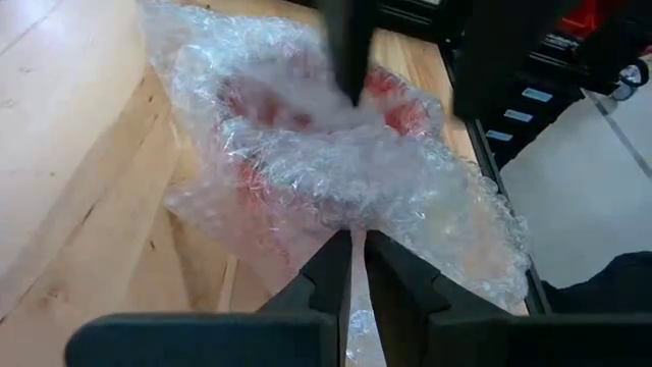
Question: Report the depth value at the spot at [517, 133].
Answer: About 21.9 in.

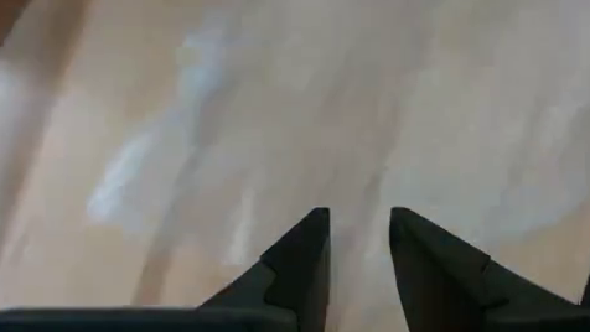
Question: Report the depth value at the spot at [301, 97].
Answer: About 11.1 in.

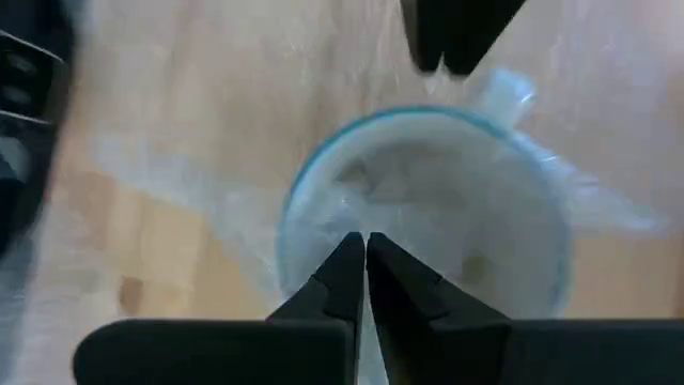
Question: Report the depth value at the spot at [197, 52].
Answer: About 6.9 in.

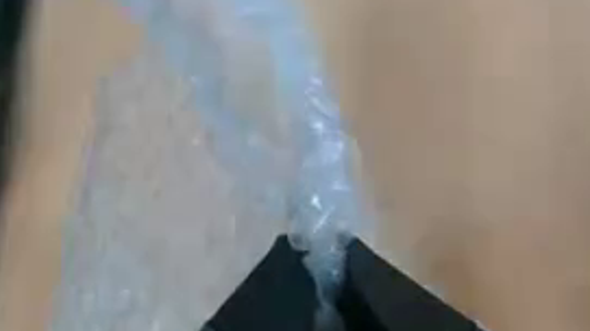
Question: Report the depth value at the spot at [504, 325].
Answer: About 12.3 in.

